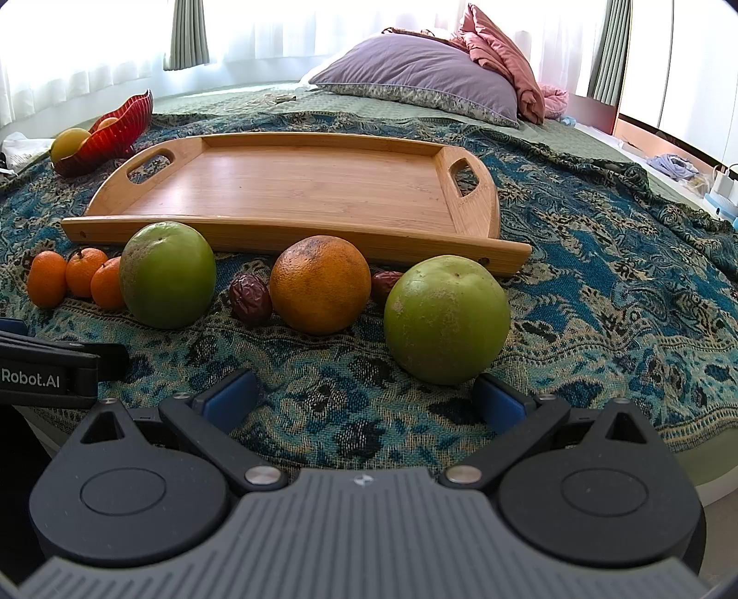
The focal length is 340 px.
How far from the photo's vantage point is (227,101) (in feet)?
2.963

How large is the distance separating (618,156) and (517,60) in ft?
1.512

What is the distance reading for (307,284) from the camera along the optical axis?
153mm

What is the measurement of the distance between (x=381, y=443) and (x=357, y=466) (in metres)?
0.014

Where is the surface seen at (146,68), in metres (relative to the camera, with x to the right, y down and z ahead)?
(-1.065, -1.100, 1.159)

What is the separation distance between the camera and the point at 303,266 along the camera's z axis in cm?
15.6

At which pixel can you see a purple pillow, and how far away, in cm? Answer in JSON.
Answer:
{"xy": [415, 74], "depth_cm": 86.2}

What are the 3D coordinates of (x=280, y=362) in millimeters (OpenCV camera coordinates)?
(-38, 31, 152)

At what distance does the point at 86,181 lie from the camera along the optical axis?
0.366 meters

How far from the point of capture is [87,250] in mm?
178

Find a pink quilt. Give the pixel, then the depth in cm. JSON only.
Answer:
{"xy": [507, 60], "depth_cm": 86.2}

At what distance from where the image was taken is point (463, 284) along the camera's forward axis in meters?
0.132

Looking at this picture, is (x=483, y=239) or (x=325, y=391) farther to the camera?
(x=483, y=239)

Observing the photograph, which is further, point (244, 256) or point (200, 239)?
point (244, 256)

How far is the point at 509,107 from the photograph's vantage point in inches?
32.01

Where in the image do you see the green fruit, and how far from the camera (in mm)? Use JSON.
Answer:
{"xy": [446, 320], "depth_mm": 129}

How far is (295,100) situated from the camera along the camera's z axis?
2.803 ft

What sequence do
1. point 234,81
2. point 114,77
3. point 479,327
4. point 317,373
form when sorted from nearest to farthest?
point 479,327, point 317,373, point 114,77, point 234,81

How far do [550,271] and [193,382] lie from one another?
236 mm

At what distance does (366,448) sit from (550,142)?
82.0cm
